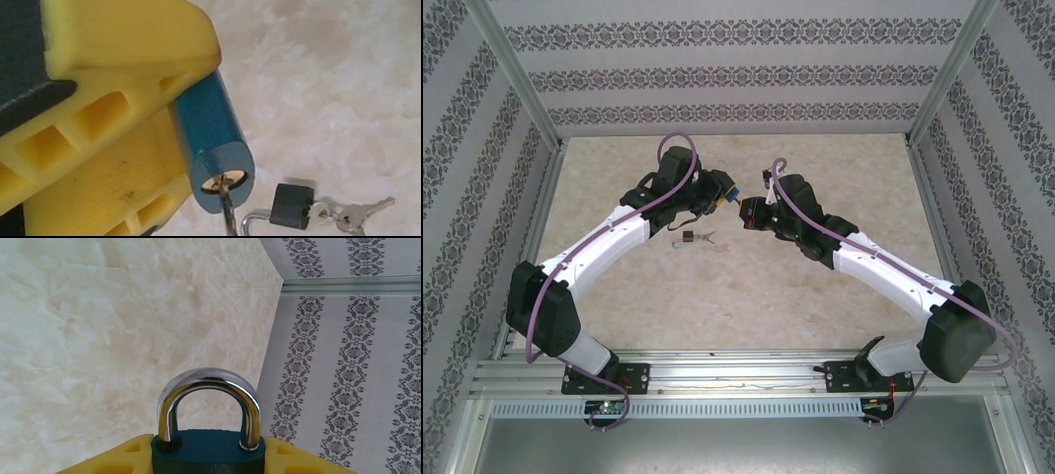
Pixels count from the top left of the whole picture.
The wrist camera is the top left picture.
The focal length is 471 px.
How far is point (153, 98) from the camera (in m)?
0.09
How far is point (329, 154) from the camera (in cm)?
36.0
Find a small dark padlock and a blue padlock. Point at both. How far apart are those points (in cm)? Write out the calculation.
Small dark padlock: at (292, 204), depth: about 34.8 cm
Blue padlock: at (209, 135), depth: about 9.5 cm
Difference in the image plane: about 6.8 cm
Depth difference = 34.8 - 9.5 = 25.3 cm
Distance = sqrt(difference in the image plane^2 + depth difference^2) = sqrt(6.8^2 + 25.3^2) = 26.2 cm
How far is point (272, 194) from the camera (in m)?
0.38
